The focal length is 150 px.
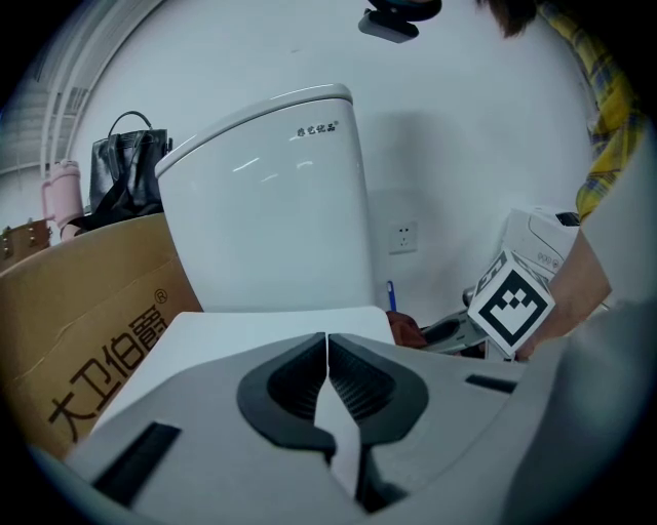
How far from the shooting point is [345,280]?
0.22 meters

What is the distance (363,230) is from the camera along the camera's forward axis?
0.20 m

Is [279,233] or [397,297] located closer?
[279,233]

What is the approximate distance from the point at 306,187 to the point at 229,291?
21.5 centimetres

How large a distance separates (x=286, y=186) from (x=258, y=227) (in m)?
0.07

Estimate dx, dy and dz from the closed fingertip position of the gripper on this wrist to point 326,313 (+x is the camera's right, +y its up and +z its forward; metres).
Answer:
(-0.009, -0.011, 0.074)

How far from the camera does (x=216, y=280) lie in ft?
0.78

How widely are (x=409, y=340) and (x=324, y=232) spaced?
0.20 m

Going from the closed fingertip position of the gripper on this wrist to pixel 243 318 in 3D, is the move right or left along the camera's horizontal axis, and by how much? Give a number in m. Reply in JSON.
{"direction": "left", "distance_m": 0.126}

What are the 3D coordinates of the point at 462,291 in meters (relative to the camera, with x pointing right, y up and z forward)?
(0.495, -0.114, 0.459)

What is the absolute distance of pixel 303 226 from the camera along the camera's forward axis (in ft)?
0.64

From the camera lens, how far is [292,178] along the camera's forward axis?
0.17 m

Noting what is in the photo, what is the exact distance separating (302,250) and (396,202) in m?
0.31

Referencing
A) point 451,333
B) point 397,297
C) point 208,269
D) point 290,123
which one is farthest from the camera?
point 397,297

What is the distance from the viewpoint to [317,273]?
21.9 centimetres

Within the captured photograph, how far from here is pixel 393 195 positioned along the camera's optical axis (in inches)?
14.46

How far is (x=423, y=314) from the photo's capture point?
1.630 ft

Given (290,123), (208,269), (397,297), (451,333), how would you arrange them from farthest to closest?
(397,297) > (208,269) > (451,333) > (290,123)

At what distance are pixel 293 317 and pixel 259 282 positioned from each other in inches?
3.38

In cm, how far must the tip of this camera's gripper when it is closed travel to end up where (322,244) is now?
12.1

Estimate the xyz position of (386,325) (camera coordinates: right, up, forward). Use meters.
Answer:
(0.063, -0.069, 0.153)

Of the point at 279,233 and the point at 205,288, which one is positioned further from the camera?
the point at 205,288

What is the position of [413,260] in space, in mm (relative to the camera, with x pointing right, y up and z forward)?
(255, 0, 428)

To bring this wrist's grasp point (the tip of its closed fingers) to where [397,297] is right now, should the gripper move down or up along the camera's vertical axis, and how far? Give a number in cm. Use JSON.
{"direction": "down", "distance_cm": 6.8}

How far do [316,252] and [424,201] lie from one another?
354 millimetres

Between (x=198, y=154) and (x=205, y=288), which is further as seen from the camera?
(x=205, y=288)

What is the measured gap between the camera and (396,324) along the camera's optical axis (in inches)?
8.55
